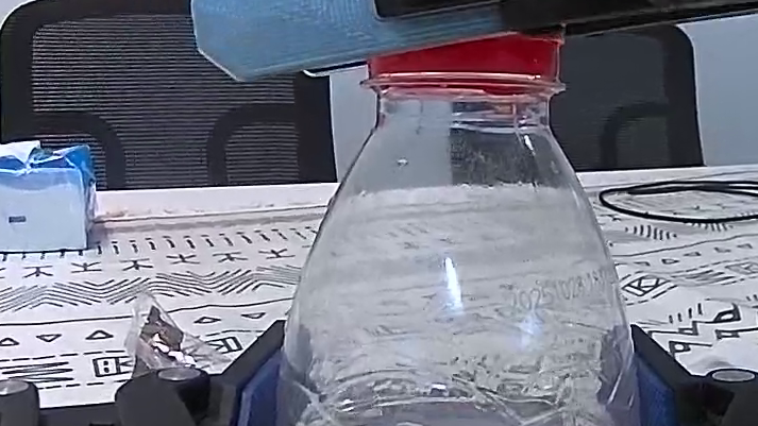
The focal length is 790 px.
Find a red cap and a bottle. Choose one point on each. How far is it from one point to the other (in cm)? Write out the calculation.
Red cap: pixel (501, 61), depth ≈ 10.7 cm
Bottle: pixel (459, 353), depth ≈ 10.0 cm
Offset across the image ≈ 3.9 cm
Depth offset = 10.7 − 10.0 = 0.7 cm
Total distance = √(offset across the image² + depth offset²) = √(3.9² + 0.7²) = 4.0 cm
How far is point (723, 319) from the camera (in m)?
0.484
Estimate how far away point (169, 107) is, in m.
0.997
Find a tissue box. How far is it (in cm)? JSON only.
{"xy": [40, 199], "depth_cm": 59.3}
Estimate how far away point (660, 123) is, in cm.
133.2
